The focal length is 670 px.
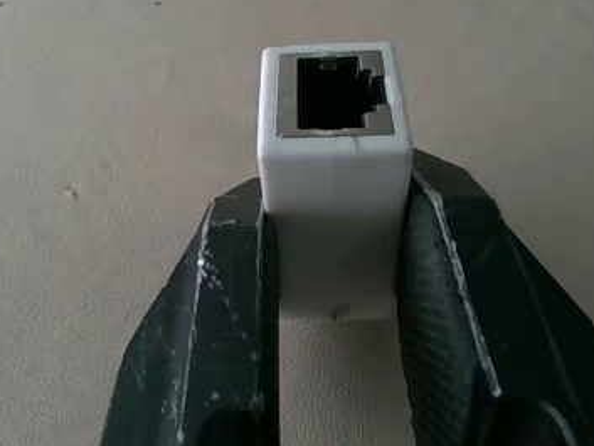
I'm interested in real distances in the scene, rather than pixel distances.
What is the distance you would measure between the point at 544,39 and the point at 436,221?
7.5 cm

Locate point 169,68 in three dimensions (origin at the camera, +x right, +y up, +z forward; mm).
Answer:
(-26, 31, 132)

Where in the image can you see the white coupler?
[337,130]

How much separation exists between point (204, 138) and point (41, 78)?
1.55 inches

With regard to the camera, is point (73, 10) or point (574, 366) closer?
point (574, 366)

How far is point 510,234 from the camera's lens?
0.071 metres

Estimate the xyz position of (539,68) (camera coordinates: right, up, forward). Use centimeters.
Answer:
(4.7, 3.0, 12.7)

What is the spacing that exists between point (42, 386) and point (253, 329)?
54mm

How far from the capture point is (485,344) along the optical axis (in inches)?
2.44

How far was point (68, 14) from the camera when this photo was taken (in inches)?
5.55

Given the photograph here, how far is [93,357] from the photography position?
0.340 feet

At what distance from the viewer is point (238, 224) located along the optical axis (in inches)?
2.94

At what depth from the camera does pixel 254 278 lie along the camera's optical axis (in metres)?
0.068

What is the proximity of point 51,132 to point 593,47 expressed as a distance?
0.107 meters

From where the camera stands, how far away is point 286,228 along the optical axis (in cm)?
8.2

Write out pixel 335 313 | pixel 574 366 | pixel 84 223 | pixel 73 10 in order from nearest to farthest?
pixel 574 366, pixel 335 313, pixel 84 223, pixel 73 10

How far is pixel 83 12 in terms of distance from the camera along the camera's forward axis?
0.141 m

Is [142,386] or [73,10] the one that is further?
[73,10]
